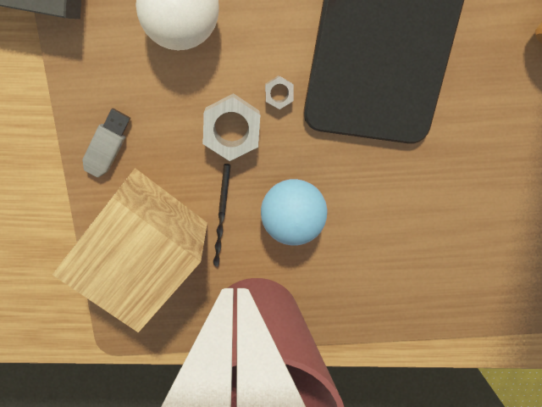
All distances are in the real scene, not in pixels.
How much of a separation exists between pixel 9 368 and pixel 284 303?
61.8 centimetres

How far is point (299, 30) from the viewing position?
0.929ft

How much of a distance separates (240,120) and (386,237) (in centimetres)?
12.3

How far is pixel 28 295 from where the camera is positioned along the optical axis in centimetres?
33.1

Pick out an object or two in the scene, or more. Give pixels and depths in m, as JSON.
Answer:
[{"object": "cube", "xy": [135, 252], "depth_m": 0.260}, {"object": "plug", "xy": [106, 143], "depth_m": 0.289}, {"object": "nut", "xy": [231, 146], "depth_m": 0.288}, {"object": "ball", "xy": [294, 212], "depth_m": 0.278}]

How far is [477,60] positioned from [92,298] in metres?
0.26

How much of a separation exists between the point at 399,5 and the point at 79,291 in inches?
9.25

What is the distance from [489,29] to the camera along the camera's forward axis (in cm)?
29.0

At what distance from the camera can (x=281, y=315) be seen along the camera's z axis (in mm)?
284

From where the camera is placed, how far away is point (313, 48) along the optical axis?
0.29 meters

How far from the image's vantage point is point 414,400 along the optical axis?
714 mm

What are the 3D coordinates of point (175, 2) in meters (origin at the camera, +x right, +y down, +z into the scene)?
(-0.046, -0.096, 0.234)

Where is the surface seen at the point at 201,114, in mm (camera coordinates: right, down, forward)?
(-42, -53, 295)

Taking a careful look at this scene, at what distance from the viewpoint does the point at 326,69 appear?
283 millimetres

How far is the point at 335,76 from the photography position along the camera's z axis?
0.28 metres
